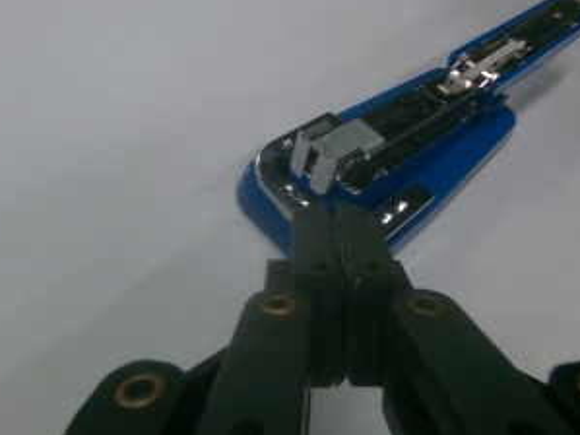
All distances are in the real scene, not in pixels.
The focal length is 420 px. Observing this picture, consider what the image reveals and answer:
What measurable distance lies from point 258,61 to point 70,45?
0.281 ft

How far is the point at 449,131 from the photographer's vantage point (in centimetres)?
16.2

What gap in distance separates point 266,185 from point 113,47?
0.11 metres

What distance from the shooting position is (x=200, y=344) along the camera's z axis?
12.3 cm

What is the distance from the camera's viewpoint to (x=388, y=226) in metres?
0.14

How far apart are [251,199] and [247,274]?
2.7 cm

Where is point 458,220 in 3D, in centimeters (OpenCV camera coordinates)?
(6.7, 0.1, 16.6)

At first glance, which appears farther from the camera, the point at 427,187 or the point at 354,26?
the point at 354,26

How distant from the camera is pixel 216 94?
185 mm

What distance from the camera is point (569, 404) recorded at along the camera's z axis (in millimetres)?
55

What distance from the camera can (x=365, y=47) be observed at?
226mm

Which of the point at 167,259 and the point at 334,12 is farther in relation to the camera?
the point at 334,12

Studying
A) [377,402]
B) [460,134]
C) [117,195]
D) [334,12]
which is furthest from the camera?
[334,12]

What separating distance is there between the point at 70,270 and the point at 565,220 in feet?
0.62

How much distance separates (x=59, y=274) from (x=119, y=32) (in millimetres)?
128

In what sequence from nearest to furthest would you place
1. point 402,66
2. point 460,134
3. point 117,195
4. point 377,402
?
point 377,402
point 117,195
point 460,134
point 402,66

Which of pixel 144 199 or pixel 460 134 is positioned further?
pixel 460 134

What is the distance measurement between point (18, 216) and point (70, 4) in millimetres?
126

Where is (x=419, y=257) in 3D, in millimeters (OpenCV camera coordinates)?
(47, 14, 153)

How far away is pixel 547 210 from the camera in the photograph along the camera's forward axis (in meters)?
0.18

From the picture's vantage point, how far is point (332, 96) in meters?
0.20

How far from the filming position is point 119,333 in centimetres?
12.1

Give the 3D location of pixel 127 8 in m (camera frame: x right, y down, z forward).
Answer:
(-0.083, -0.106, 0.210)
